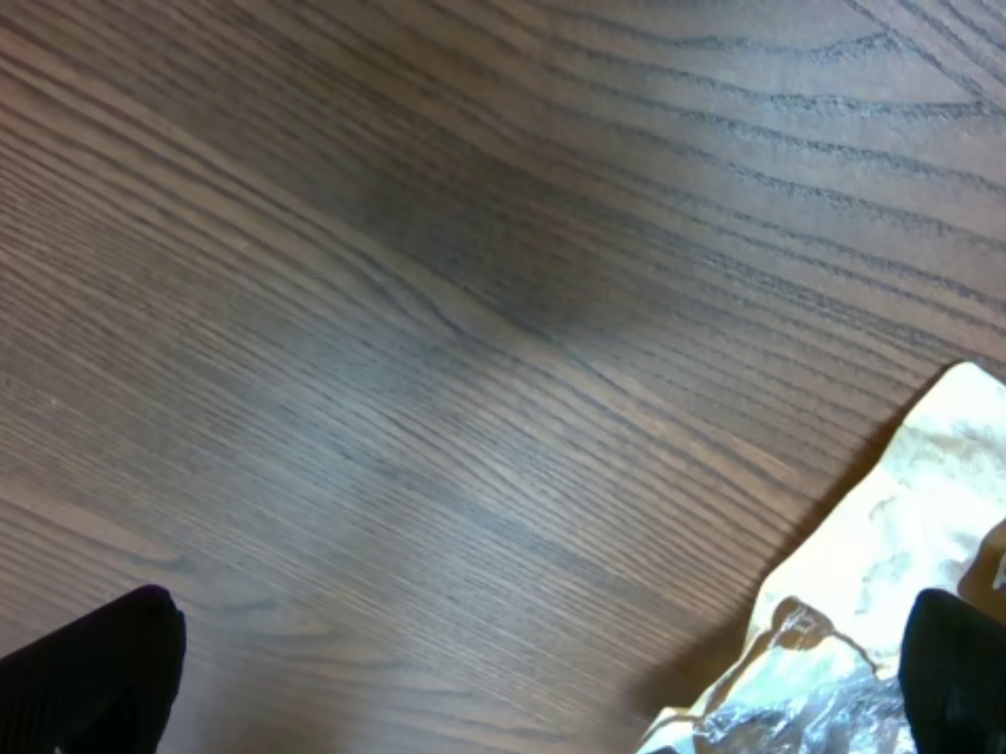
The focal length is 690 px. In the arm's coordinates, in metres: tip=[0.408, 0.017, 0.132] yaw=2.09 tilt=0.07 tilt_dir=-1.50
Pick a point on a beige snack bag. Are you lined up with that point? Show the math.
Beige snack bag: at (994, 515)
Where the gripper would land: (559, 311)
Offset right in the picture ≈ 0.143 m
Offset up in the picture ≈ -0.060 m
Picture right, in the arm's axes = (cos(yaw), sin(yaw)) = (cos(2.09), sin(2.09)) = (-0.496, 0.868)
Picture up, in the arm's axes = (-sin(yaw), cos(yaw)) = (-0.868, -0.496)
Move = offset right × picture right + offset up × picture up = 0.143 × (-0.496, 0.868) + (-0.060) × (-0.868, -0.496) = (-0.019, 0.154) m
Target = tip + move = (0.408, 0.017) + (-0.019, 0.154) = (0.389, 0.171) m
Length of the move = √((-0.019)² + 0.154²) = 0.155 m
Lined up (within 0.02 m)? 0.155 ≥ 0.02, so no
